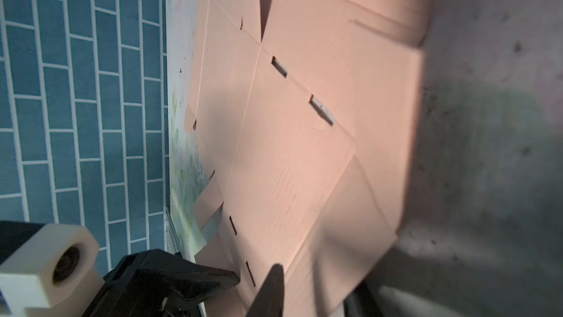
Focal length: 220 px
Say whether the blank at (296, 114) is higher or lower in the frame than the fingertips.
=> higher
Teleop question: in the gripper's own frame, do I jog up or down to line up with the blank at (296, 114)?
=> up
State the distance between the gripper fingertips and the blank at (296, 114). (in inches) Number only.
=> 3
